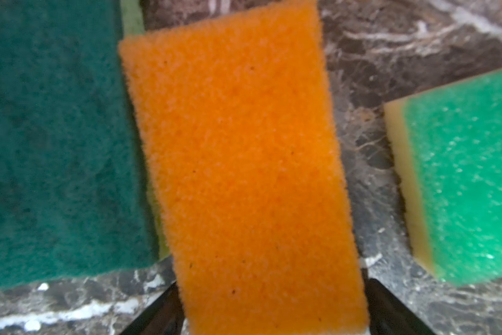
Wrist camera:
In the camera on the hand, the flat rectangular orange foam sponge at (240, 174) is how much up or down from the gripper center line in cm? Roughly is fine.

5 up

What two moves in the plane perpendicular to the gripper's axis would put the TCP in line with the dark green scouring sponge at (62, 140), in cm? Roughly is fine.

8 left, then 6 up

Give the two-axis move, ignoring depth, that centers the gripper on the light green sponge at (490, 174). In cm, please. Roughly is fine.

8 right, then 6 up

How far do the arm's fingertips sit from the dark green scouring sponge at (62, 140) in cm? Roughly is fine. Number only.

10

